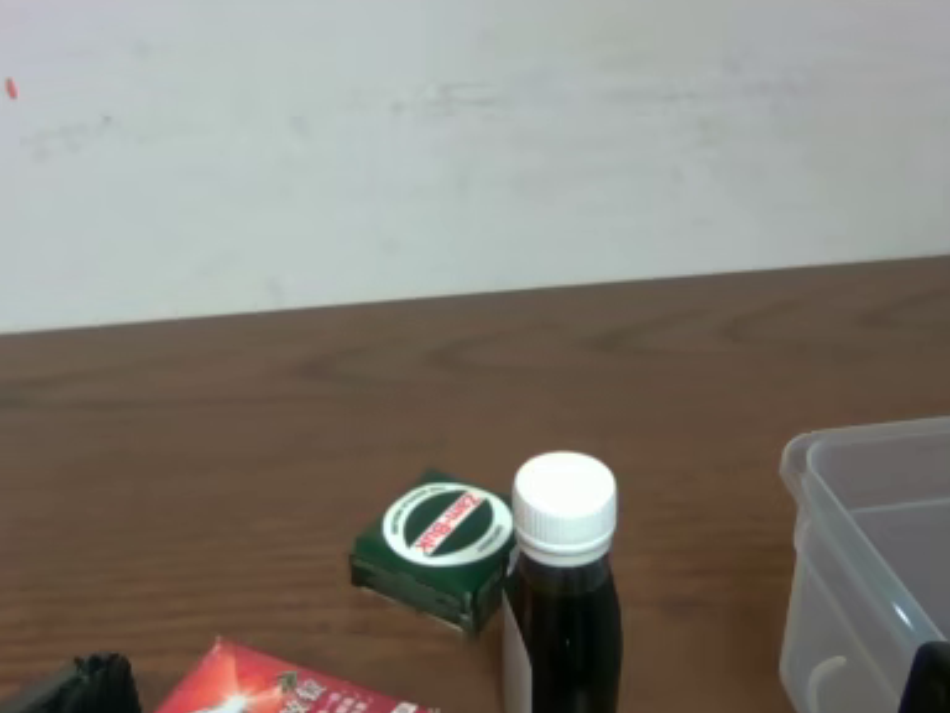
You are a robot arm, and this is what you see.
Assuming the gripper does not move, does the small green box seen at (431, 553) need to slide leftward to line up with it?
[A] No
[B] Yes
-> [A]
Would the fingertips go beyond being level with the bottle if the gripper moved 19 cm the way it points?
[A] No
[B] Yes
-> [B]
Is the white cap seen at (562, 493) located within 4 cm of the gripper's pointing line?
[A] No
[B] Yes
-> [A]
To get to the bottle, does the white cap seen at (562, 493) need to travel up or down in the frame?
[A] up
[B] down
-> [B]
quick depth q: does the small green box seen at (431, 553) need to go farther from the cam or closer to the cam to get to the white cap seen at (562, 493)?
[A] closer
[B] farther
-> [A]
